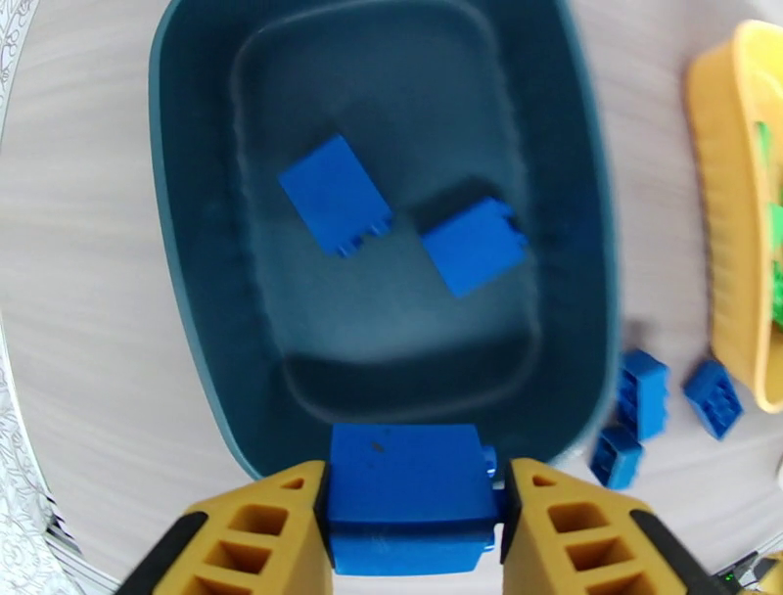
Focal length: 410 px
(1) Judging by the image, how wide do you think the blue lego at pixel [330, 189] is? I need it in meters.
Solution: 0.031
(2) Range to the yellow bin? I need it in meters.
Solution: 0.160
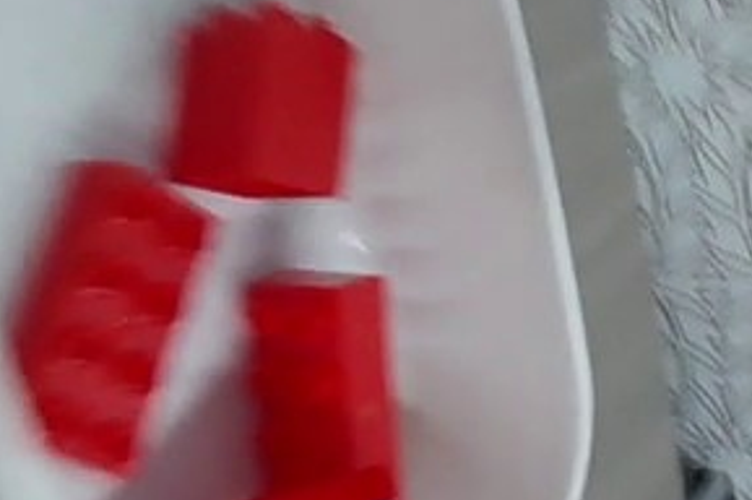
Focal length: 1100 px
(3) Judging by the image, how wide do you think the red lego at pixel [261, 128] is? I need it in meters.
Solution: 0.040
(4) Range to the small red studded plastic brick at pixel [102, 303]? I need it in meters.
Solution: 0.229
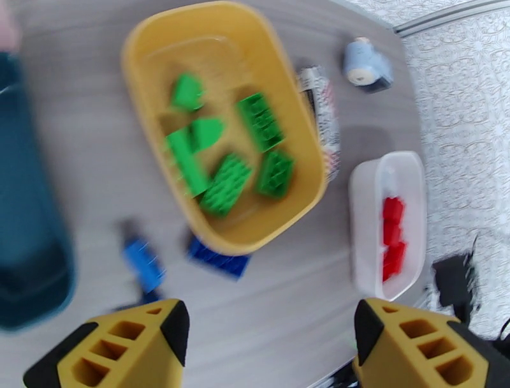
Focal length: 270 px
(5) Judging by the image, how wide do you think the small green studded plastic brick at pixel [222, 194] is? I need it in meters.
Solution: 0.033
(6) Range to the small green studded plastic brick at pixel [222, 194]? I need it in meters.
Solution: 0.279
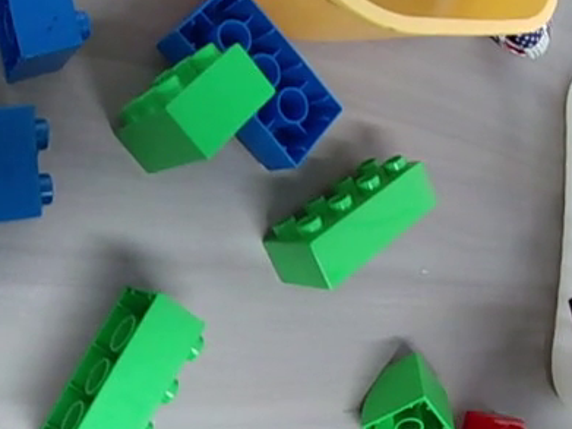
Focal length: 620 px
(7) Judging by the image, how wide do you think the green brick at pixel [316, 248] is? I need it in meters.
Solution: 0.029
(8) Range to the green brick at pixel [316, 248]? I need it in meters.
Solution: 0.212
